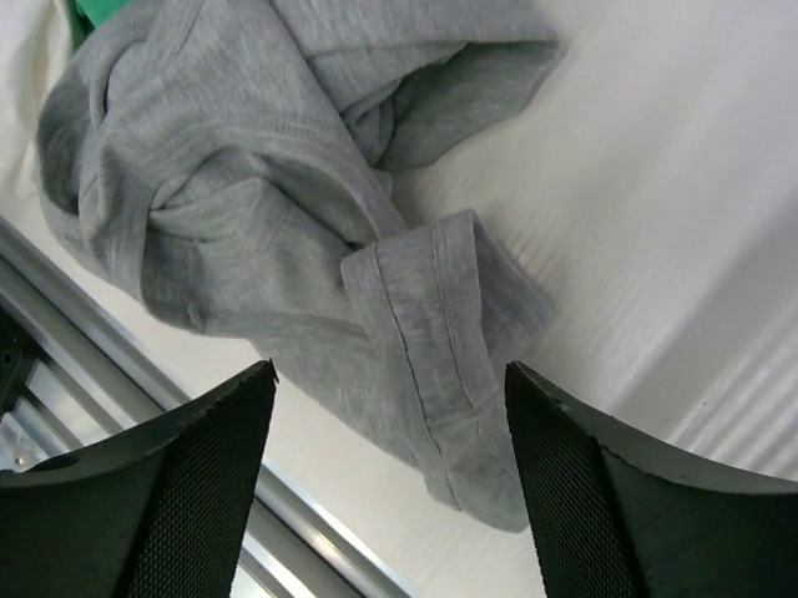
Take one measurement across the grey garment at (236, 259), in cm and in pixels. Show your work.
Physical span ≈ 20.0 cm
Edges: (76, 257), (514, 265)
Span in the image = √((514 - 76)² + (265 - 257)²) = 438 px
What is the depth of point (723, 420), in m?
0.183
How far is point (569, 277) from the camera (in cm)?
20.0
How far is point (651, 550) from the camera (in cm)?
6.4
